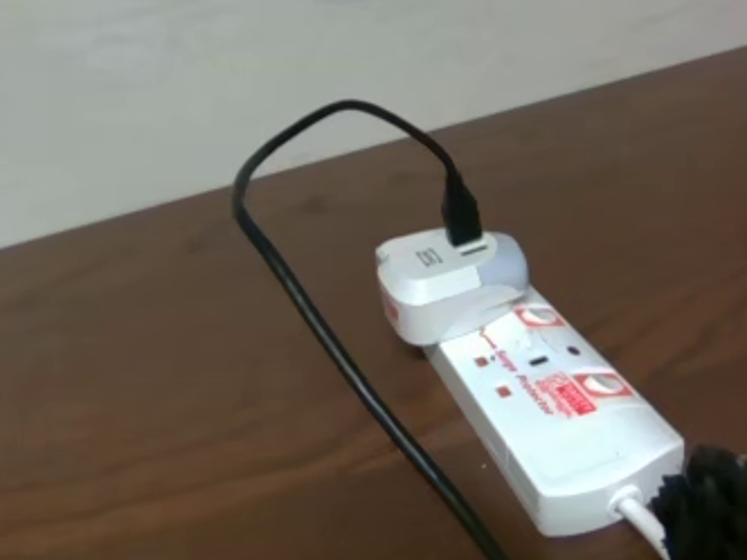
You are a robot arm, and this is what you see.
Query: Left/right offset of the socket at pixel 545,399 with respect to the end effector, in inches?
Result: right 4.1 inches
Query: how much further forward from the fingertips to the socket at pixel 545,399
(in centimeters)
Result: 18.0 centimeters
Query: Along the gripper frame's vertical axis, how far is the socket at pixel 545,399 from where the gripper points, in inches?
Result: down 4.2 inches
